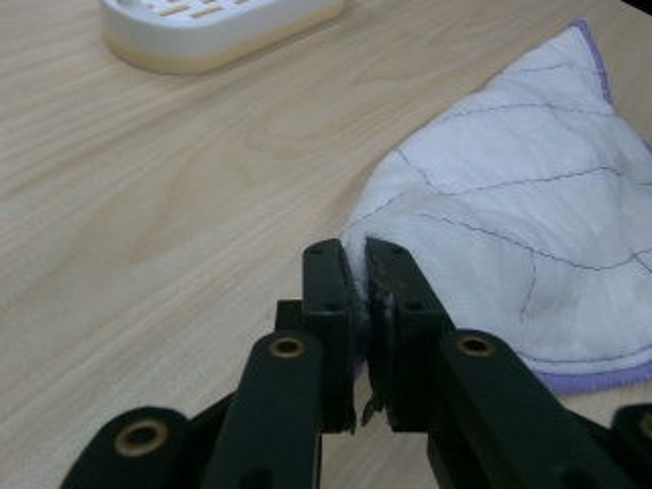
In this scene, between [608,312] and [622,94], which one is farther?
[622,94]

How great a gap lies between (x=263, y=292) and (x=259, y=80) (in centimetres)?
12.6

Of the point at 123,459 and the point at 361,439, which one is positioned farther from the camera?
the point at 361,439

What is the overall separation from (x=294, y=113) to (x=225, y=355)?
0.129 m

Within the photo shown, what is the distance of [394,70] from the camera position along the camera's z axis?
10.42 inches

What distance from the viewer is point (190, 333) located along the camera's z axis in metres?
0.140

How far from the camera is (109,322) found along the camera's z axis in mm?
136

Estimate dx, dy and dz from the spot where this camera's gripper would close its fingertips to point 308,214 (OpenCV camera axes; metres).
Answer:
(-0.015, -0.020, 0.068)

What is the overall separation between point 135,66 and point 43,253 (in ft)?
0.369

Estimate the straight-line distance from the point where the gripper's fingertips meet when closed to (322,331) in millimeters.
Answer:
38

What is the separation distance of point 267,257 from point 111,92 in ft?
0.364

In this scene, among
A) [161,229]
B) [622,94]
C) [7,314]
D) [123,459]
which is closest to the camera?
[123,459]

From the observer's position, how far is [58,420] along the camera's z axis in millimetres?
116

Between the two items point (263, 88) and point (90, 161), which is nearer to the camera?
point (90, 161)

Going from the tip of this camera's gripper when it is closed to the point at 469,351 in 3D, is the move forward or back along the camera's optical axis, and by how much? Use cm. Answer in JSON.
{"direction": "back", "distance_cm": 4.4}

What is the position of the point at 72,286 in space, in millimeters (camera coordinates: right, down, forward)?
(-81, 13, 140)

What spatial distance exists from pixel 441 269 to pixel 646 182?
0.546 feet

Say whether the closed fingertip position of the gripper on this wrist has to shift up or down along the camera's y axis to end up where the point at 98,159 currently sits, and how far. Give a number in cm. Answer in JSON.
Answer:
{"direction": "up", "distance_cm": 4.1}

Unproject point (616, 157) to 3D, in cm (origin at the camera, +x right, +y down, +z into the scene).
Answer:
(14.6, -4.4, 22.4)

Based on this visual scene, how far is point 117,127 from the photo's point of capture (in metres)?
0.186

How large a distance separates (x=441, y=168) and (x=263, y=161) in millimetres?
78

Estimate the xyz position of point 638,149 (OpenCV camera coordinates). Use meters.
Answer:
(0.168, -0.051, 0.240)

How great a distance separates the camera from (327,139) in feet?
0.695

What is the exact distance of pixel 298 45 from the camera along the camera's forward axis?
0.842 feet

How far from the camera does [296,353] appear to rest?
0.068 metres

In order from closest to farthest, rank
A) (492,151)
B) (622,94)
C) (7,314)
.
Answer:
(7,314) → (492,151) → (622,94)

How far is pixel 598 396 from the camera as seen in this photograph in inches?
6.40
